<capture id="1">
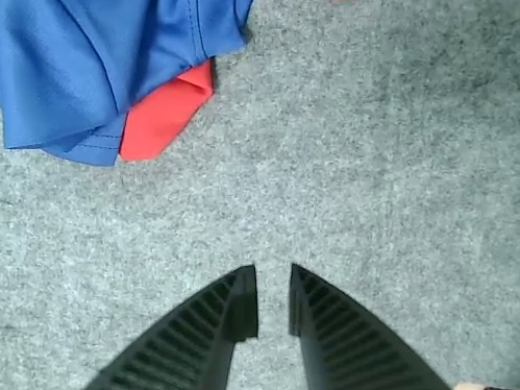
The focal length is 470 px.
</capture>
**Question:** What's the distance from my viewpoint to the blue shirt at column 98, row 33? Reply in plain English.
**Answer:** The depth is 20.4 centimetres.

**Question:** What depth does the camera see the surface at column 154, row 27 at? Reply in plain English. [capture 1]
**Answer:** Depth: 22.3 centimetres.

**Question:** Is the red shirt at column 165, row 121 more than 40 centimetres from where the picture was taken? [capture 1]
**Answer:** No

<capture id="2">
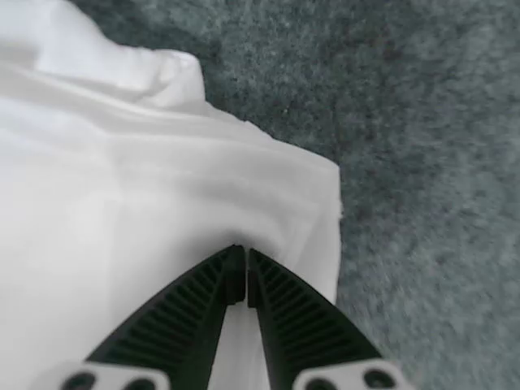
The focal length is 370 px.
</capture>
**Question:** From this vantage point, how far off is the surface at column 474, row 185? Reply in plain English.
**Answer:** It's roughly 15.5 centimetres from the lens.

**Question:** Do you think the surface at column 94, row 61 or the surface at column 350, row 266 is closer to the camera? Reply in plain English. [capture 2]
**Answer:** The surface at column 94, row 61 is nearer the lens.

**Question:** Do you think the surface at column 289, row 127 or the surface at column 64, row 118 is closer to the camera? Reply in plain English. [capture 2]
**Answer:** The surface at column 64, row 118, by the look of it.

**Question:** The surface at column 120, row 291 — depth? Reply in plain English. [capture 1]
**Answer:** Approximately 28.2 centimetres.

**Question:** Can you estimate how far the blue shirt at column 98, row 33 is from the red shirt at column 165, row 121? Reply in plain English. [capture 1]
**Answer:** About 5.3 centimetres, straight-line.

